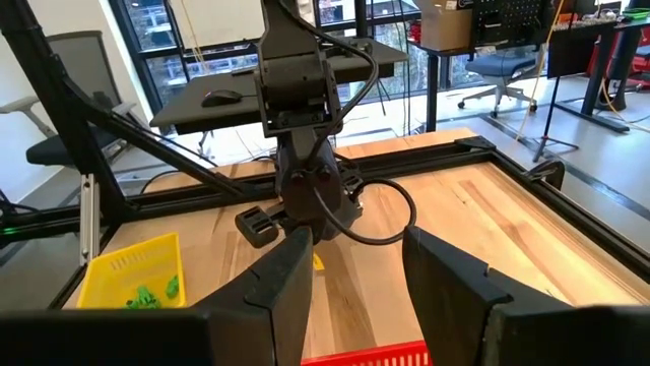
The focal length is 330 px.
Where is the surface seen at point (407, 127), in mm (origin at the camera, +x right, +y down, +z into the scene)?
(692, -496, 2970)

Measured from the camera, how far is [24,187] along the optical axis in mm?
2512

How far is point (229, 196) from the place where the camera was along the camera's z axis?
24.42 inches

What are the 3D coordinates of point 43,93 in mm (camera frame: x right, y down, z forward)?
(-431, -134, 486)

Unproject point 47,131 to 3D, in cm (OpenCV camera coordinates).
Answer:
(-187.2, -33.5, 213.9)

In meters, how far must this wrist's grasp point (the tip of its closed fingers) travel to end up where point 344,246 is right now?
0.384

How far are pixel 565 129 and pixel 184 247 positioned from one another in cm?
312.4

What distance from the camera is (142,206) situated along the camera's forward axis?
0.623 m

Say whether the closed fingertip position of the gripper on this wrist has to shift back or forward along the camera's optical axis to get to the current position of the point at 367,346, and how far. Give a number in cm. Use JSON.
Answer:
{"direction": "forward", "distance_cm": 23.6}

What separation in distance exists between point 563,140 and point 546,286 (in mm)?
2705

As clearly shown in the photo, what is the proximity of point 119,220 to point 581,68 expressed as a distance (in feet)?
12.215

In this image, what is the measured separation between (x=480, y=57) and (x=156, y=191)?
3.174 metres

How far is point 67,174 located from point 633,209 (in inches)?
166.24

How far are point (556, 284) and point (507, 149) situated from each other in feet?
7.929

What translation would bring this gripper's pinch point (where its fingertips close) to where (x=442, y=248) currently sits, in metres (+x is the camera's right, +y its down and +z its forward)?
(0.018, -0.001, -0.024)

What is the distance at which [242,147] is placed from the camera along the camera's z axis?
112.64 inches

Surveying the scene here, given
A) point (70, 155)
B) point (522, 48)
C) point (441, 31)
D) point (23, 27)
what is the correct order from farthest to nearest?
point (522, 48), point (441, 31), point (70, 155), point (23, 27)

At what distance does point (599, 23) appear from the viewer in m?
2.181

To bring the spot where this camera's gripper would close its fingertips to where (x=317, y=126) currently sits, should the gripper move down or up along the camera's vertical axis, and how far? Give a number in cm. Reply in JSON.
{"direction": "up", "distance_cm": 7.6}

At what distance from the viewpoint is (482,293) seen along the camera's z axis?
0.062 meters

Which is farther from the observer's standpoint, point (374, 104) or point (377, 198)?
point (374, 104)

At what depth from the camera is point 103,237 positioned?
22.18 inches

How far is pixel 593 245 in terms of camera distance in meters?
0.430

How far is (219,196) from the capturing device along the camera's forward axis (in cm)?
62.1

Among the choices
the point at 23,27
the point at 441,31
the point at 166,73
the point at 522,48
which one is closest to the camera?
the point at 23,27

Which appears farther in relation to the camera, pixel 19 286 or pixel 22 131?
pixel 22 131

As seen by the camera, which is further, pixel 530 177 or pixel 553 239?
pixel 530 177
